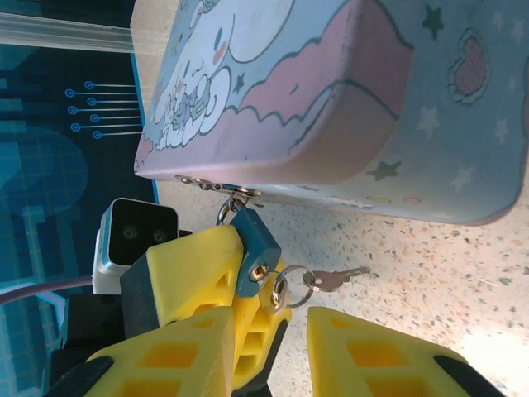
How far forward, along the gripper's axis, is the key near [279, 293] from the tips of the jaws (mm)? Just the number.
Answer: 28
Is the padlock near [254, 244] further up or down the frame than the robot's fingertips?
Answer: up
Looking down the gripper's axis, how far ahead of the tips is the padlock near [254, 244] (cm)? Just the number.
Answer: 2.8
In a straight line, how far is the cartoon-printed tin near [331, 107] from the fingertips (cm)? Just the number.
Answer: 6.5
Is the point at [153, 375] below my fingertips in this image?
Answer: yes
